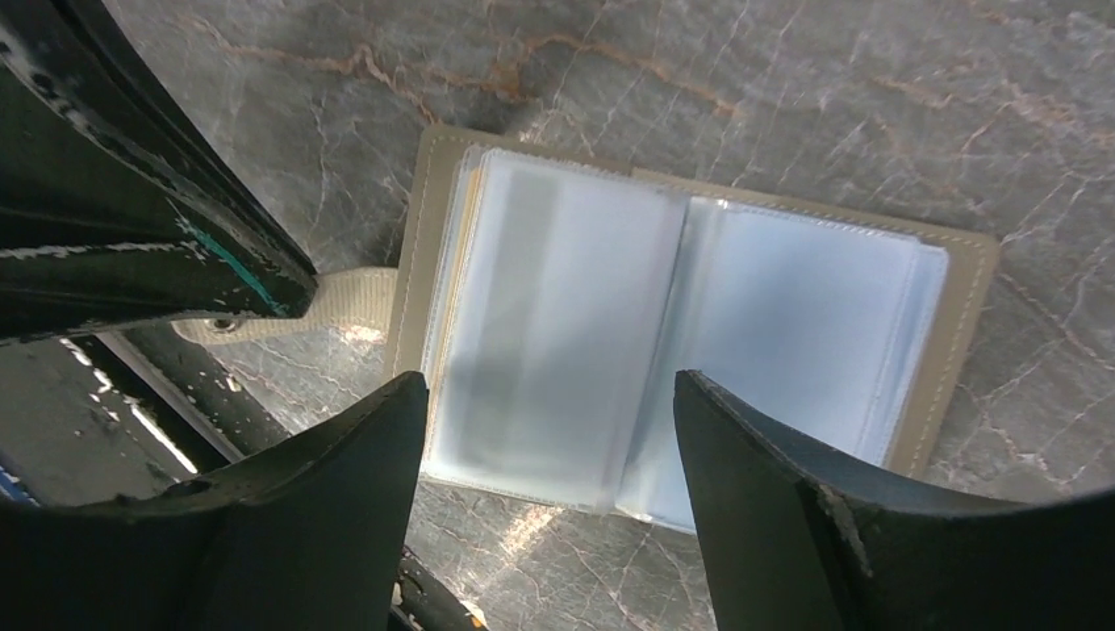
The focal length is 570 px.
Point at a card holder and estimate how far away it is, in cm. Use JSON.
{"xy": [597, 275], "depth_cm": 15.7}
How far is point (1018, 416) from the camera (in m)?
0.159
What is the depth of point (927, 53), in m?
0.152
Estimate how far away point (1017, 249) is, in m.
0.154
